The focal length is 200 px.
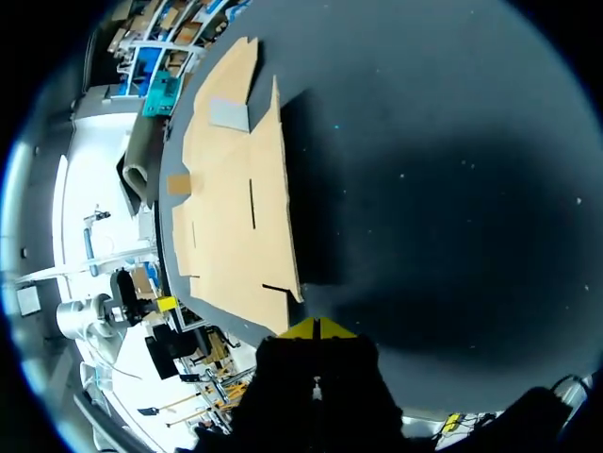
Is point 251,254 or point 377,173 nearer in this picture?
point 377,173

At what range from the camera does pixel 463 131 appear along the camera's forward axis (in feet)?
0.20

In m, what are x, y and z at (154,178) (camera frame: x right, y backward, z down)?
(-1.555, -1.384, -0.613)

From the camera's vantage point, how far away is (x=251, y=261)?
6.79 inches

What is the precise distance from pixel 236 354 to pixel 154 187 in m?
2.38

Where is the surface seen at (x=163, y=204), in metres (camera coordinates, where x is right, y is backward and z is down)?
(-0.517, -0.522, -0.128)

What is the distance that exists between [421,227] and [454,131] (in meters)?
0.05

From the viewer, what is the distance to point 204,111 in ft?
0.78

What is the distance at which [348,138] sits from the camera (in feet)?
0.33

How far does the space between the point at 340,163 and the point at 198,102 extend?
0.37 m

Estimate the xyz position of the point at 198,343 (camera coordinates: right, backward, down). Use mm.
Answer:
(-1364, -1799, 1195)

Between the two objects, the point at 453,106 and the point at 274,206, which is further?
the point at 274,206

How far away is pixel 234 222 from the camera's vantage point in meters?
0.19

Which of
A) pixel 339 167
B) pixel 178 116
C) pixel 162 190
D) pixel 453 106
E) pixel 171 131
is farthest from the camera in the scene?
pixel 162 190

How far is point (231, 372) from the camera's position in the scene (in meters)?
2.49

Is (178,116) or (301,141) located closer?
(301,141)

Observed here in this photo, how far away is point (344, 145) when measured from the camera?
10.2 cm

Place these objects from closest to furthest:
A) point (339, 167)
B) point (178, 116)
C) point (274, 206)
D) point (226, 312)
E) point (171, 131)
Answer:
point (339, 167) < point (274, 206) < point (226, 312) < point (178, 116) < point (171, 131)

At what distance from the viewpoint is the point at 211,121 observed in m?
0.13

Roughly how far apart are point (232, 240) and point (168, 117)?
7.044 feet

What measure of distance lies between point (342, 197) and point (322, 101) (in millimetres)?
68

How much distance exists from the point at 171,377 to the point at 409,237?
3571 mm

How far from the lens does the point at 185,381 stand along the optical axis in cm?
97.6
